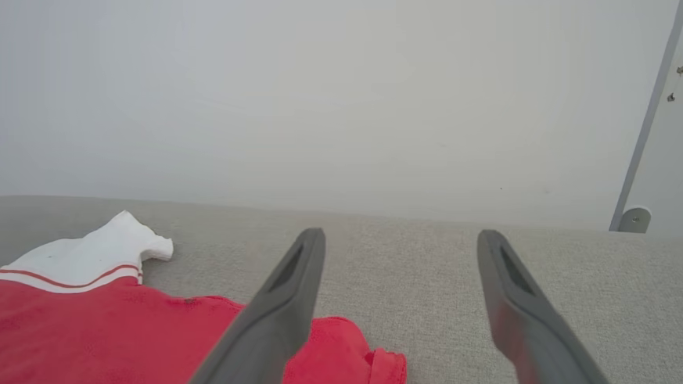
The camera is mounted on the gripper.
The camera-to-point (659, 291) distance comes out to 28.9 cm.
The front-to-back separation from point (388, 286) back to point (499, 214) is 24.3 cm.
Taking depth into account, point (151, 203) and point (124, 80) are 22.7 cm apart.
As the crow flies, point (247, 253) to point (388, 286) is 14.7 cm.
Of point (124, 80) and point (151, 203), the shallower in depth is point (151, 203).
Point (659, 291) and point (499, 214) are 28.8 cm apart.
